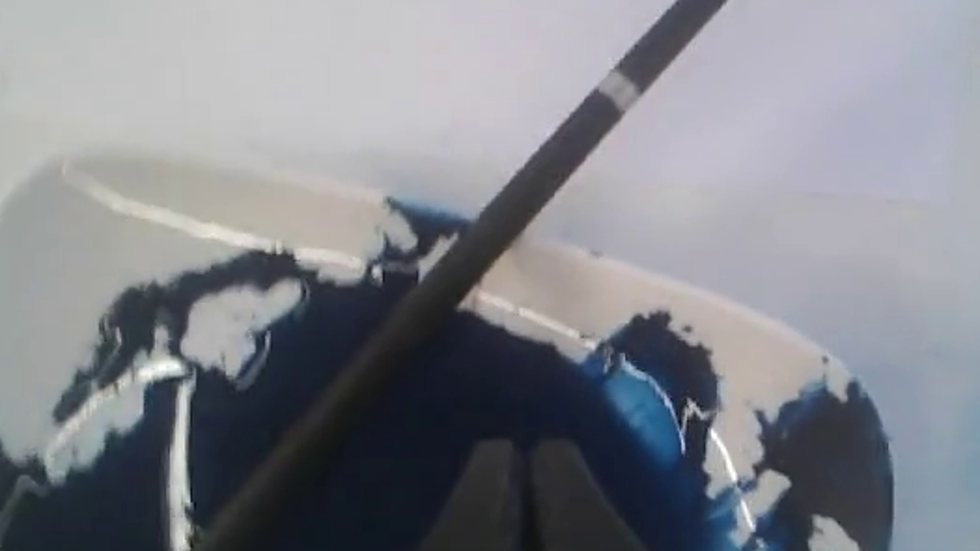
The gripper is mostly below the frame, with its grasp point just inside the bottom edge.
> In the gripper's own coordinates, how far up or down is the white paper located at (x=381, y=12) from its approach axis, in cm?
Up by 5.0 cm.
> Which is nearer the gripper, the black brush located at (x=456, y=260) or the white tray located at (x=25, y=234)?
The black brush.
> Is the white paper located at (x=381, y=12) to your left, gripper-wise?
Yep.
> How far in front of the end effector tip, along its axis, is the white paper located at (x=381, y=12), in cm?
17.0 cm.
